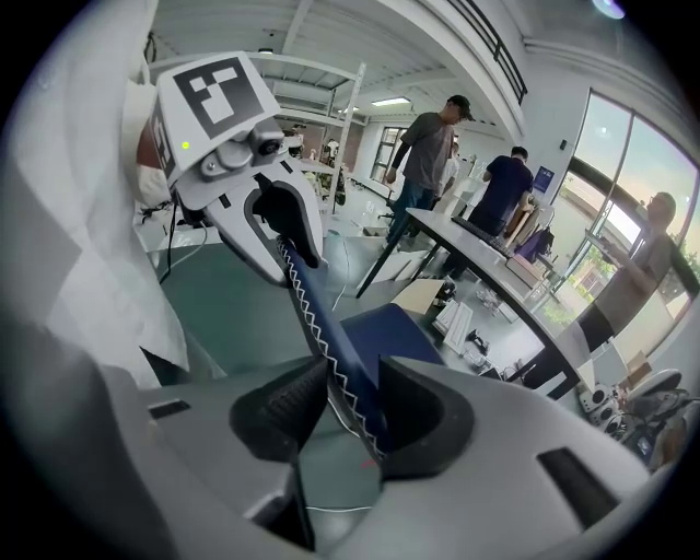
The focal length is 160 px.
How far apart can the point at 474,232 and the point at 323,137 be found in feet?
6.150

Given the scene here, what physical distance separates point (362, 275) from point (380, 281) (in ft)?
0.574

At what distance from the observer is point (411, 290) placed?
146.1cm

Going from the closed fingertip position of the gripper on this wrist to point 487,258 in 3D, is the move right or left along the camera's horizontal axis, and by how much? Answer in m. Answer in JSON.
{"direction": "right", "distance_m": 0.600}

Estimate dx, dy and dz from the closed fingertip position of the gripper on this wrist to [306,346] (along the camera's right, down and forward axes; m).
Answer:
(-0.261, 0.381, 0.837)

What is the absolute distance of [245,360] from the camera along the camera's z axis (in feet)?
2.606

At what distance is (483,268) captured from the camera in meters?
0.513

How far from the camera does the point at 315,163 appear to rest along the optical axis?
1.447 m

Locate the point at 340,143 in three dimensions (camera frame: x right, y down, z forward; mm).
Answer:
(-92, -1177, 1256)

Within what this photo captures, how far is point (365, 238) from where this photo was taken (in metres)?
2.147

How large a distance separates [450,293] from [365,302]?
32.54 inches

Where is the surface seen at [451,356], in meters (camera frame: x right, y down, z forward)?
(0.756, 0.613, 1.065)

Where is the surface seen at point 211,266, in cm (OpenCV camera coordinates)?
(-120.9, -7.5, 118.7)

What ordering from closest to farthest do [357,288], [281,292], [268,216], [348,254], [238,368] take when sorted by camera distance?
[268,216] → [238,368] → [281,292] → [357,288] → [348,254]

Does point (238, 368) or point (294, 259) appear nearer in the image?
point (294, 259)

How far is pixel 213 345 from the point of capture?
30.98 inches

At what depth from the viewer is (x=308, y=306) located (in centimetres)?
13.2

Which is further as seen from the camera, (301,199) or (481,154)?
(481,154)

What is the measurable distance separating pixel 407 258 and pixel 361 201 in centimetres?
365.0

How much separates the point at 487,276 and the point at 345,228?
236.9cm

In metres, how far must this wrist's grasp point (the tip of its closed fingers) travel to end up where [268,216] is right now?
0.177

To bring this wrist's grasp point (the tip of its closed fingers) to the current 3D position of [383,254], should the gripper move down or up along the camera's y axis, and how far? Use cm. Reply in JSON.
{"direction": "up", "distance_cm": 18.5}

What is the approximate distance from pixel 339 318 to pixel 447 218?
3.274 ft

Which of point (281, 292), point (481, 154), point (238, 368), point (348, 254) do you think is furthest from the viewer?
point (481, 154)

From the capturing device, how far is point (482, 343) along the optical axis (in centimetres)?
116.4

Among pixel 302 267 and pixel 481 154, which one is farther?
pixel 481 154

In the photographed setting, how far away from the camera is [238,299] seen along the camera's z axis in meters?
1.054
